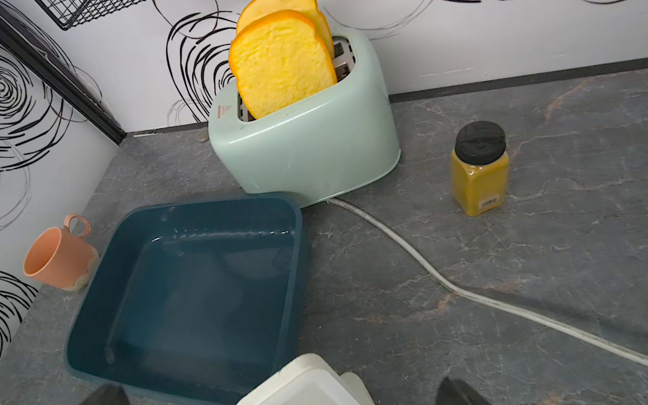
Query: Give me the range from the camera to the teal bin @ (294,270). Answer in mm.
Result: Roughly 383 millimeters
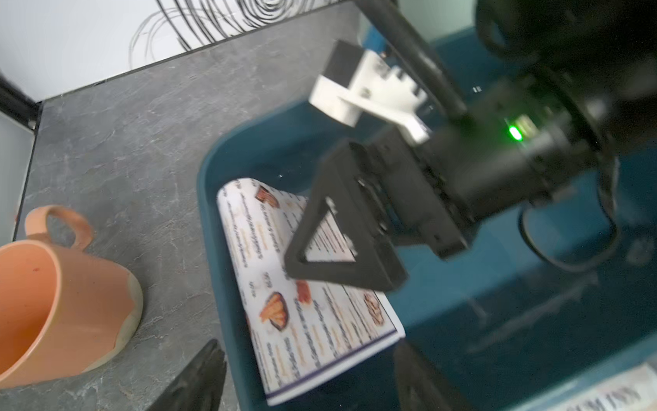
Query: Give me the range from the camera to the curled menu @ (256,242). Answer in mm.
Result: Roughly 180 millimeters
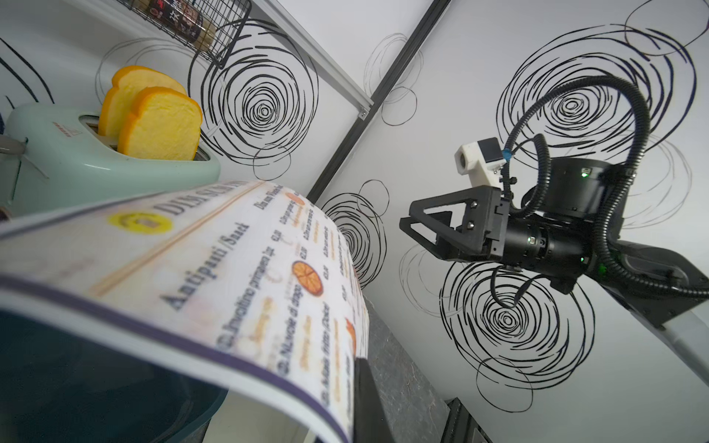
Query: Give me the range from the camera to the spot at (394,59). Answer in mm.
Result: Roughly 745 millimeters
